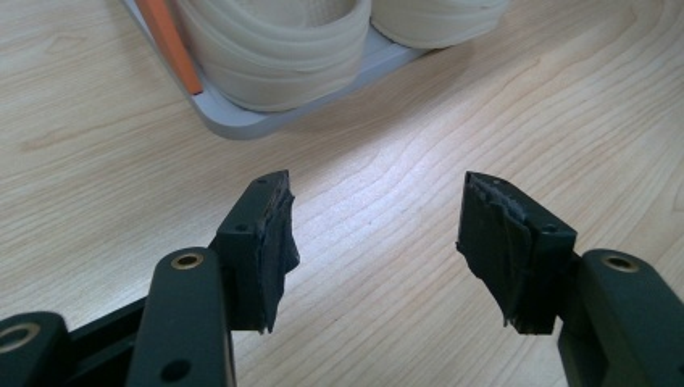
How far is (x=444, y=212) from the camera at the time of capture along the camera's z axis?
188 mm

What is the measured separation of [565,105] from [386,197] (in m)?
0.15

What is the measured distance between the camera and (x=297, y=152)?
0.19m

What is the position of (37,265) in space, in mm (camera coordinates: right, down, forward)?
(-129, 30, 147)

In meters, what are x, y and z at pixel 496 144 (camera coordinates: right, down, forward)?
(0.094, -0.030, 0.214)

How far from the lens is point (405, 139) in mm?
205

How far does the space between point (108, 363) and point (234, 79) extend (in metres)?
0.13

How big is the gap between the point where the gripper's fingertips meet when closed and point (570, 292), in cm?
5.8

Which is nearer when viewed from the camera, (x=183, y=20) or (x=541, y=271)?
(x=541, y=271)

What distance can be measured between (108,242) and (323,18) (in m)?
0.15

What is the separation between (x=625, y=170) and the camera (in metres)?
0.22

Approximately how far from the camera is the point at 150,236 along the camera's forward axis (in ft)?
0.52

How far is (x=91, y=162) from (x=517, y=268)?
0.19m

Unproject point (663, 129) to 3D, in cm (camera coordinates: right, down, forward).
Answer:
(22.4, -4.5, 24.3)

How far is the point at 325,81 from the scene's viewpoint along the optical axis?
167mm

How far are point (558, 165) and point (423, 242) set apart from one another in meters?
0.11

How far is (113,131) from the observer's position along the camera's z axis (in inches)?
7.04

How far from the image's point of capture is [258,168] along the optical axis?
0.598 feet

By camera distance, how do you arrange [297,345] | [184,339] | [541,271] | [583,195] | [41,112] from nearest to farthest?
[184,339], [541,271], [297,345], [41,112], [583,195]

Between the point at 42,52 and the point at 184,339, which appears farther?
the point at 42,52

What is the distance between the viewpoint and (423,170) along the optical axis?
19.8cm

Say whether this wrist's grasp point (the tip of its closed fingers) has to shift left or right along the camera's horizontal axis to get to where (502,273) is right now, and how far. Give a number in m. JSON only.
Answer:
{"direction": "right", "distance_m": 0.028}

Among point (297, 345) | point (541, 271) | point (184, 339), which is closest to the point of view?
point (184, 339)

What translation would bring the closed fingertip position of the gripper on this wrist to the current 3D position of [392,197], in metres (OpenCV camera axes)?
(0.017, 0.000, 0.075)

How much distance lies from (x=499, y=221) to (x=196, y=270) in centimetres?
6.9

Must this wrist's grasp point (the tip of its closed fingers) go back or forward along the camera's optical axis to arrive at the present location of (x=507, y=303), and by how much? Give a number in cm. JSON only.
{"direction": "back", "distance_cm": 3.1}

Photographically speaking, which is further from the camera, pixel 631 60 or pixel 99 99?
pixel 631 60
